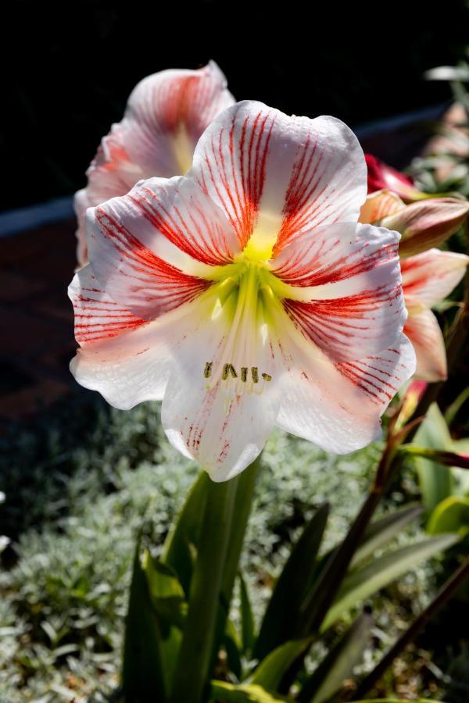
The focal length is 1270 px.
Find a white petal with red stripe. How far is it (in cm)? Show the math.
Position in the image: (280, 173)
Edge pixels: (194, 155), (366, 188)
Span in the image = sqrt((366 - 194)**2 + (188 - 155)**2) = 175 px
True span ~ 7.5 cm
Depth = focal length * true span / span in the image = 1270 * 7.5 / 175 = 54.4 cm
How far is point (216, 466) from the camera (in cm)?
58.6
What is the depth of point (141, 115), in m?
0.671
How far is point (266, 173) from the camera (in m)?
0.544
